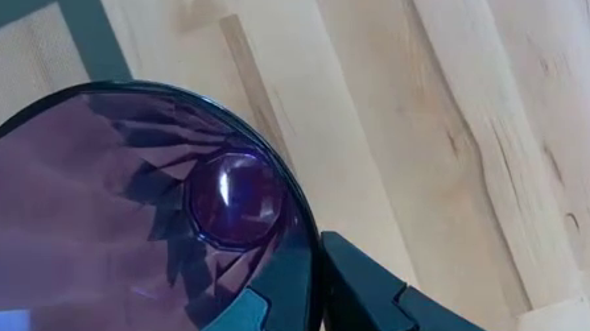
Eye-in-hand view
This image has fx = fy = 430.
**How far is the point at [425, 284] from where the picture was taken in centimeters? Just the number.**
24.9

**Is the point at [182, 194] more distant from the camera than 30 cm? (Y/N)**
N

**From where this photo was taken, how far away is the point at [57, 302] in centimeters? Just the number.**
11.3

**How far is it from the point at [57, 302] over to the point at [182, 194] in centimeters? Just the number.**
4.7

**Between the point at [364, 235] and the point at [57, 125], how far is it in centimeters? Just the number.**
18.0

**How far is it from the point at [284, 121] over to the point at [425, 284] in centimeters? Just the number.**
12.4

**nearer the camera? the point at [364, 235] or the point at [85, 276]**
point at [85, 276]

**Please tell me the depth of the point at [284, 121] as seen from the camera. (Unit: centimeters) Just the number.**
24.8

